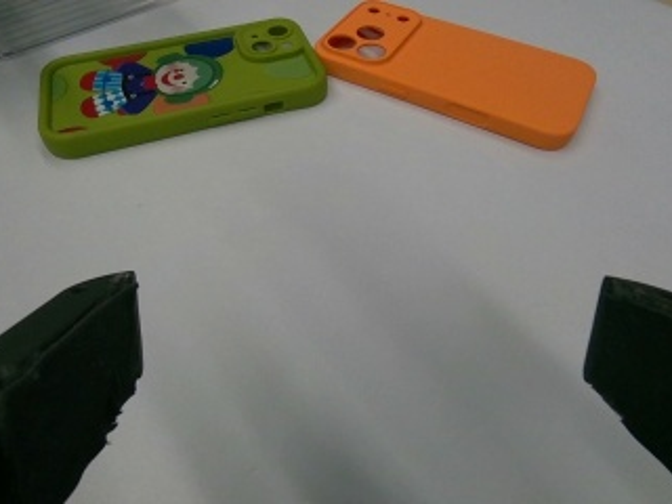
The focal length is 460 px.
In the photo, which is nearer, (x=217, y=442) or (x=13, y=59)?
(x=217, y=442)

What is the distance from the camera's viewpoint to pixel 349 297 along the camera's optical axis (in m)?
0.18

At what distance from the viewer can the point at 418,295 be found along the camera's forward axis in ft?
0.61

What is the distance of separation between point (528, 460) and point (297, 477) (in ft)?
0.25

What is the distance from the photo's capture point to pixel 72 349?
0.215 ft

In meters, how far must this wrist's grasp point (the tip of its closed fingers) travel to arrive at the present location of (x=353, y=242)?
0.09

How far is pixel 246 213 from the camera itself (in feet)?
0.69

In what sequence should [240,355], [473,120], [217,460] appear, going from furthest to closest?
[473,120] > [240,355] > [217,460]

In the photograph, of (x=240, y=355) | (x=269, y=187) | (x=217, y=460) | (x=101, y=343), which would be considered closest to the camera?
(x=101, y=343)

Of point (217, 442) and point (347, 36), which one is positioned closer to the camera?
point (217, 442)

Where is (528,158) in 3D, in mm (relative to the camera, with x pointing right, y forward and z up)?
(97, 235, 47)

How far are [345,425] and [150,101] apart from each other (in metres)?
0.19

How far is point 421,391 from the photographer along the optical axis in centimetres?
16.4

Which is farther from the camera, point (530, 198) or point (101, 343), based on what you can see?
point (530, 198)

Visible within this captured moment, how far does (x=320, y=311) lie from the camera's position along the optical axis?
18.1 centimetres

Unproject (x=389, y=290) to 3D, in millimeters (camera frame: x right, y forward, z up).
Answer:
(22, 188, -16)

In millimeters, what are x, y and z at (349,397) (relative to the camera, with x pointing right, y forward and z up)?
(5, 162, -52)

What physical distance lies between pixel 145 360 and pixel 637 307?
0.510ft

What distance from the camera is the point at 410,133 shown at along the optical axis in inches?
9.59

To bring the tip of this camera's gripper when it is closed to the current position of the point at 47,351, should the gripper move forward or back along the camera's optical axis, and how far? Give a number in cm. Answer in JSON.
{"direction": "back", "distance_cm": 5.2}

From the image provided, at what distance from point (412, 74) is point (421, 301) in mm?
137

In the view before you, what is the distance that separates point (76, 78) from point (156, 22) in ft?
0.28

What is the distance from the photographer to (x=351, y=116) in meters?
0.25

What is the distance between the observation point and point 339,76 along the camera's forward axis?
26.6 centimetres

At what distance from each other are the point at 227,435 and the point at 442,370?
7.9cm

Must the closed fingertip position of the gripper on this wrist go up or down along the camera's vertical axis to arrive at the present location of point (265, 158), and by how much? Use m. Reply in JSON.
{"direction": "up", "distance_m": 0.054}

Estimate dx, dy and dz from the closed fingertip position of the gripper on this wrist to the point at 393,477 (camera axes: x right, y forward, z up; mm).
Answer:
(14, 35, -66)
